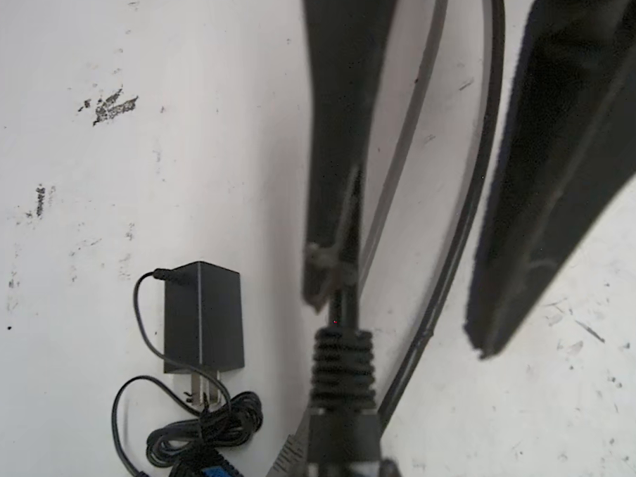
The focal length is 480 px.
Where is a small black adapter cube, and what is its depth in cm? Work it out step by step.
Position in the image: (204, 321)
Edges: (165, 319), (241, 314)
Size in pixels = √((241 − 165)² + (319 − 314)²) = 76 px
Actual size ≈ 3.9 cm
Distance from the camera = focal length × actual size ÷ size in pixels = 480 × 3.9 ÷ 76 = 24.6 cm
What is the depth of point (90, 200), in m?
0.35
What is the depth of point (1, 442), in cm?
32.1
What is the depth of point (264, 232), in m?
0.27
